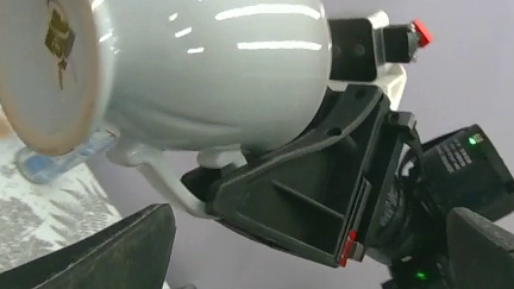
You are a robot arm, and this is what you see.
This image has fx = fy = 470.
The picture puts the white mug at pixel x=194, y=51 at a depth of 15 cm.
For the fingers to line up with the white mug at pixel x=194, y=51, the hand should shift 4 cm to the left.
